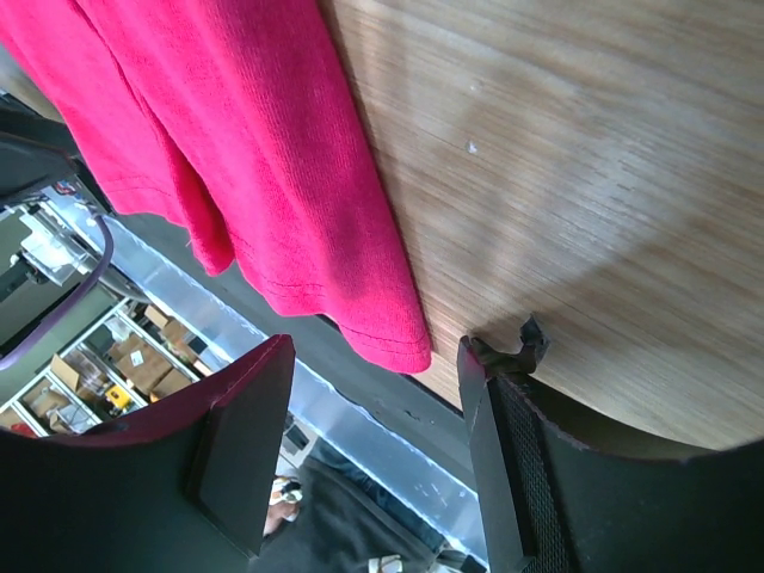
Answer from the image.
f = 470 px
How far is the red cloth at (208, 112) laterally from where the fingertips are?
For the red cloth at (208, 112): 2 inches to the left.

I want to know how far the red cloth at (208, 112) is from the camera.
5 inches from the camera.

